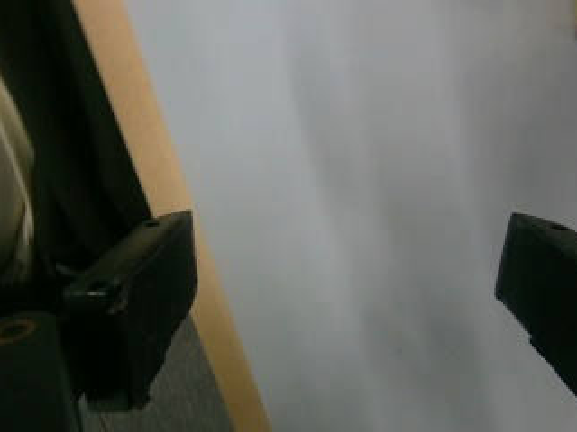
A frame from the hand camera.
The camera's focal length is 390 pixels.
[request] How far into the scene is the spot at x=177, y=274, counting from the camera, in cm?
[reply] Approx. 8.9 cm
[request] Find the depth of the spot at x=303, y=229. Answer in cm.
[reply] Approx. 18.9 cm
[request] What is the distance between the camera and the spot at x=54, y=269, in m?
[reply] Approx. 0.318 m
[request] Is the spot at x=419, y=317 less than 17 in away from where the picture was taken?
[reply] Yes
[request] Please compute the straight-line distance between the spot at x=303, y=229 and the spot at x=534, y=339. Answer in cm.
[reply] Approx. 11.7 cm
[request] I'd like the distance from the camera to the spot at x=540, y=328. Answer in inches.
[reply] Approx. 3.2 in
